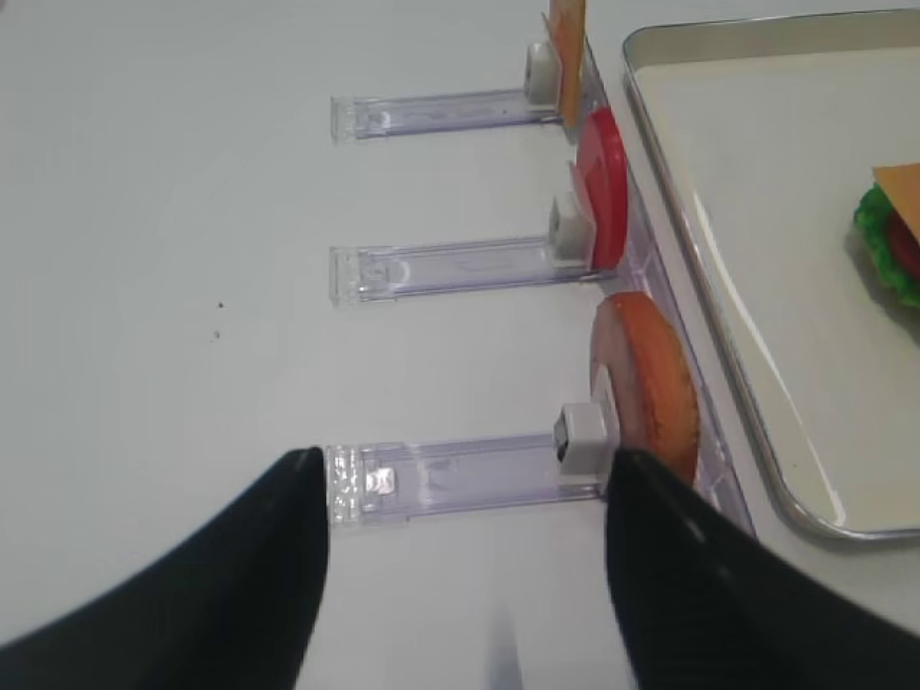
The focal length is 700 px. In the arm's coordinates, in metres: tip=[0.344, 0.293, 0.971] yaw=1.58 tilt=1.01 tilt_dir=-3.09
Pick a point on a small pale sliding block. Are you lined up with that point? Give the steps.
Small pale sliding block: at (582, 436)
Where the gripper would land if lowered vertically: (495, 680)
Offset right in the image ≈ 0.041 m
Offset up in the image ≈ 0.083 m
Image right, in the arm's axes = (cos(yaw), sin(yaw)) = (cos(1.58), sin(1.58)) = (-0.009, 1.000)
Image up, in the arm's axes = (-sin(yaw), cos(yaw)) = (-1.000, -0.009)
Move = offset right · image right + offset up · image up = 0.041 · (-0.009, 1.000) + 0.083 · (-1.000, -0.009) = (-0.083, 0.040) m
Goal = tip + move = (0.344, 0.293) + (-0.083, 0.040) = (0.261, 0.333) m
Length of the move = √((-0.083)² + 0.040²) = 0.092 m
Lined up (within 0.02 m)? 0.092 ≥ 0.02, so no
